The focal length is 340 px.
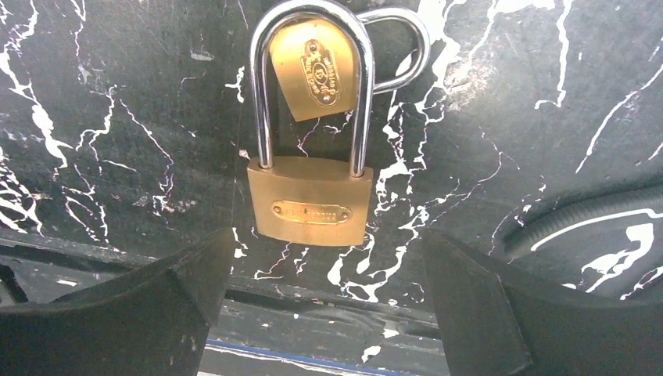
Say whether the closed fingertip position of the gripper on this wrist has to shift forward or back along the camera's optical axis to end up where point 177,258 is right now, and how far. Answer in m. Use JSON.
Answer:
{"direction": "back", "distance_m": 0.043}

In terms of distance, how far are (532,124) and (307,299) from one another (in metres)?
0.179

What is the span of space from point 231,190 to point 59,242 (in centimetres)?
14.1

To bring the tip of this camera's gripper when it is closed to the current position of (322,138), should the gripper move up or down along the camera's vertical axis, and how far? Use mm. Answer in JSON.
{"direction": "up", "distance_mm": 44}

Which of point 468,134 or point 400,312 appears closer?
point 468,134

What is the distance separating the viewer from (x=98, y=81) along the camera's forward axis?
0.482 ft

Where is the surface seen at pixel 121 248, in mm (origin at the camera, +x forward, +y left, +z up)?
(217, 136, -37)

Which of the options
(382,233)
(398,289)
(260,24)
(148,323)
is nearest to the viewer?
(148,323)

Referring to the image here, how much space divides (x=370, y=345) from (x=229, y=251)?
0.180 metres

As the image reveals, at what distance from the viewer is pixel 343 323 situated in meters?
0.259

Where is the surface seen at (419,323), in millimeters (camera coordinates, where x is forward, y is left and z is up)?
(253, -66, -99)

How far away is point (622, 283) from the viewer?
0.205 meters

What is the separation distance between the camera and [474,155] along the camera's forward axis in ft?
0.515

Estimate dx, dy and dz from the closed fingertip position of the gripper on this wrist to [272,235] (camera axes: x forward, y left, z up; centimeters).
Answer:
(2.9, 2.9, -0.4)

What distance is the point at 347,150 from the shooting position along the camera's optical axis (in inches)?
6.32

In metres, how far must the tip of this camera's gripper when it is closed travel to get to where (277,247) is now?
0.066

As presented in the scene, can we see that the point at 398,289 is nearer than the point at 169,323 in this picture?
No

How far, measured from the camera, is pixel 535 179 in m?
0.164

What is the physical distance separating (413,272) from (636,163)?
0.404ft

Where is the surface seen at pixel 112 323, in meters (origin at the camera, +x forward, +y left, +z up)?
(0.067, 0.044, -0.026)

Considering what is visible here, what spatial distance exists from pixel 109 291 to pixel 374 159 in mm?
117

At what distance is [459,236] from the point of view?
190 millimetres

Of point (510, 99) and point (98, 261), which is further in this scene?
point (98, 261)

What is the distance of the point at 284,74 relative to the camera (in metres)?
0.128

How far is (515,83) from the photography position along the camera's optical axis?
0.136m

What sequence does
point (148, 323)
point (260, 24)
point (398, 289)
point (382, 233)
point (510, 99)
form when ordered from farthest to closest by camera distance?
1. point (398, 289)
2. point (382, 233)
3. point (510, 99)
4. point (260, 24)
5. point (148, 323)

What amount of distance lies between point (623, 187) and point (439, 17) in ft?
0.412
